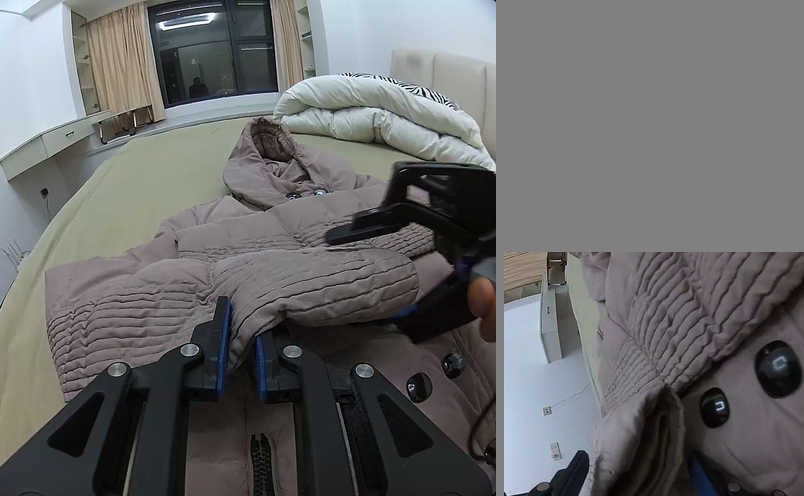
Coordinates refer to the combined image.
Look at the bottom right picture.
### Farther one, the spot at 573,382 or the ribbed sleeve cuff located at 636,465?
the spot at 573,382

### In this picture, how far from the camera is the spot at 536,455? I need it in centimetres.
131.0 centimetres

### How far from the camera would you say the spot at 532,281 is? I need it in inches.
78.2 inches

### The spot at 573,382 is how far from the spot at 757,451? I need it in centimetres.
202.8 centimetres

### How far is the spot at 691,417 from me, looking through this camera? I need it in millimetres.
118 millimetres

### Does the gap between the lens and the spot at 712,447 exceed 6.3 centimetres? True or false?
true

